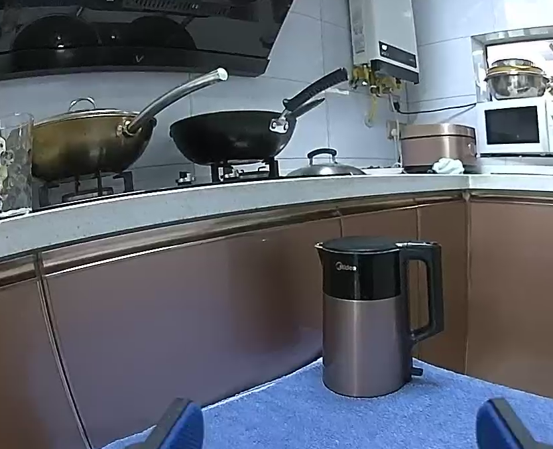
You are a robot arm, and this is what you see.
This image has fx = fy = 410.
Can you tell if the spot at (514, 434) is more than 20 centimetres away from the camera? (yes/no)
no
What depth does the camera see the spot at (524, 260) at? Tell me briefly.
Estimated at 105.6 centimetres.
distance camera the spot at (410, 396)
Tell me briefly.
It's about 57.3 centimetres away.
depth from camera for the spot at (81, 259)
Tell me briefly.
49.9 centimetres from the camera.
